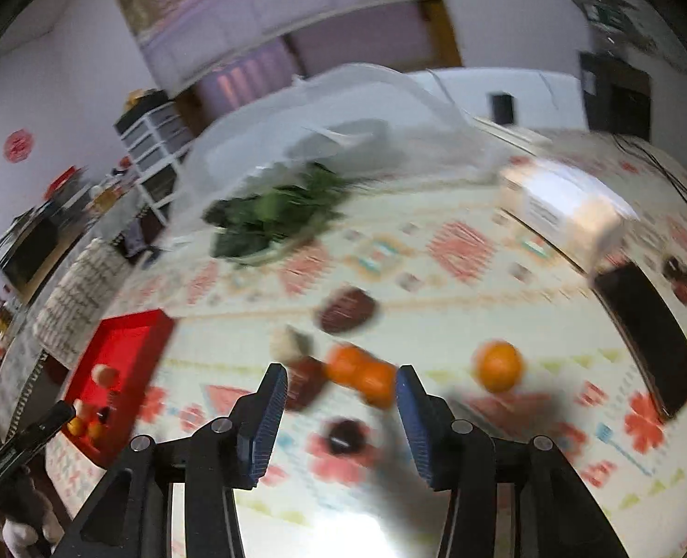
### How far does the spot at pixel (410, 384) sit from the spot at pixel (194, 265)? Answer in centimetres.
Close to 46.9 centimetres.

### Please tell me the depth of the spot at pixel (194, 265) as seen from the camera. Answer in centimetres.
It's about 46.1 centimetres away.

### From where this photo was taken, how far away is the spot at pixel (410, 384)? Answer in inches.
3.9 inches, roughly.

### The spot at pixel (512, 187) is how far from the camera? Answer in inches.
It's 10.3 inches away.

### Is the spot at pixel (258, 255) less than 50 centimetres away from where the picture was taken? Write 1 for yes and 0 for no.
1

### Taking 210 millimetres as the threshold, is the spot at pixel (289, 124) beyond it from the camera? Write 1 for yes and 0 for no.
1

